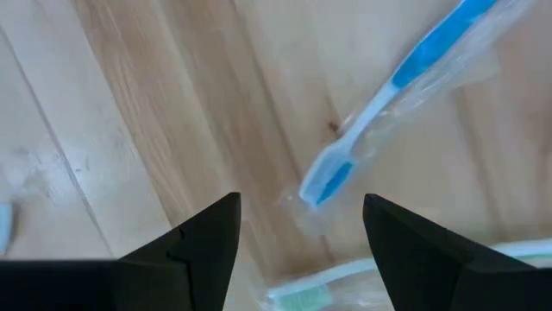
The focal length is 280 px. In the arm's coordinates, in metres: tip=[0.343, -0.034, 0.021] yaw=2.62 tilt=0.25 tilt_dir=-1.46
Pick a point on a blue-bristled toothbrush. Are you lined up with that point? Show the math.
Blue-bristled toothbrush: at (332, 168)
Going straight down, the gripper lands at: (305, 188)
Offset right in the picture ≈ 0.012 m
Offset up in the picture ≈ 0.009 m
Picture right, in the arm's axes = (cos(yaw), sin(yaw)) = (cos(2.62), sin(2.62)) = (-0.867, 0.498)
Picture up, in the arm's axes = (-sin(yaw), cos(yaw)) = (-0.498, -0.867)
Move = offset right × picture right + offset up × picture up = 0.012 × (-0.867, 0.498) + 0.009 × (-0.498, -0.867) = (-0.015, -0.002) m
Target = tip + move = (0.343, -0.034) + (-0.015, -0.002) = (0.328, -0.036) m
Length of the move = √((-0.015)² + (-0.002)²) = 0.015 m
Lined up (within 0.02 m)? 0.015 < 0.02, so yes
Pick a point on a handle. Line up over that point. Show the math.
Handle: at (435, 44)
Going straight down, the gripper lands at: (305, 188)
Offset right in the picture ≈ 0.052 m
Offset up in the picture ≈ 0.062 m
Picture right, in the arm's axes = (cos(yaw), sin(yaw)) = (cos(2.62), sin(2.62)) = (-0.867, 0.498)
Picture up, in the arm's axes = (-sin(yaw), cos(yaw)) = (-0.498, -0.867)
Move = offset right × picture right + offset up × picture up = 0.052 × (-0.867, 0.498) + 0.062 × (-0.498, -0.867) = (-0.076, -0.028) m
Target = tip + move = (0.343, -0.034) + (-0.076, -0.028) = (0.267, -0.062) m
Length of the move = √((-0.076)² + (-0.028)²) = 0.081 m
Already lined up (within 0.02 m)? 0.081 ≥ 0.02, so no
